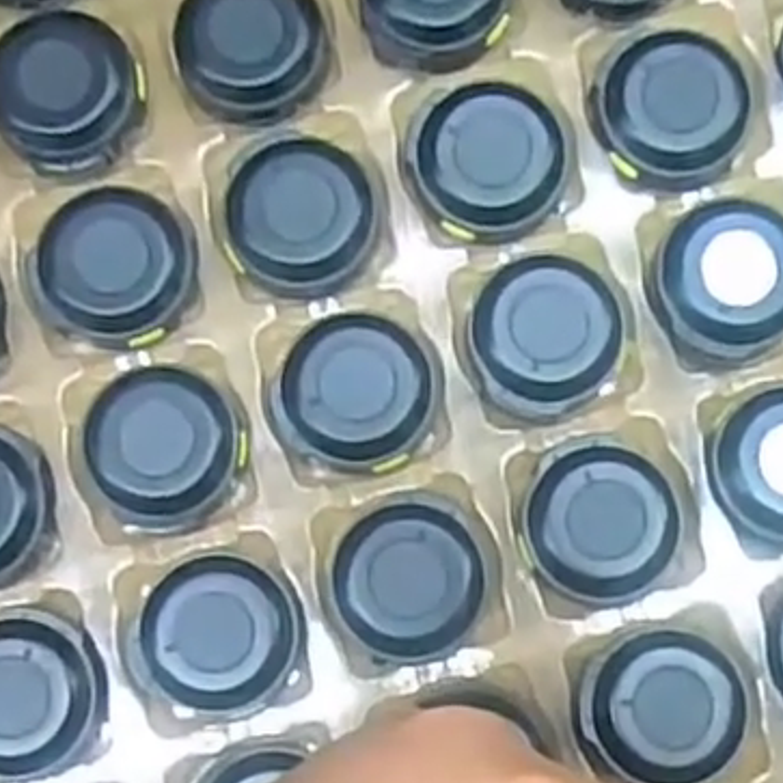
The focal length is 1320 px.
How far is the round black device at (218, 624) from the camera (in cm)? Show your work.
Edges: (137, 633), (298, 633)
Real size ≈ 2.9 cm
Apparent size = 298 - 137 = 161 px
Distance = focal length · real size / apparent size = 1320 · 2.9 / 161 = 23.8 cm
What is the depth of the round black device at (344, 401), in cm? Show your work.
Edges: (275, 392), (435, 392)
Real size ≈ 2.9 cm
Apparent size = 435 - 275 = 160 px
Distance = focal length · real size / apparent size = 1320 · 2.9 / 160 = 23.9 cm
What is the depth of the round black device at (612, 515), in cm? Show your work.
Edges: (602, 445), (602, 603)
Real size ≈ 2.9 cm
Apparent size = 603 - 445 = 158 px
Distance = focal length · real size / apparent size = 1320 · 2.9 / 158 = 24.2 cm
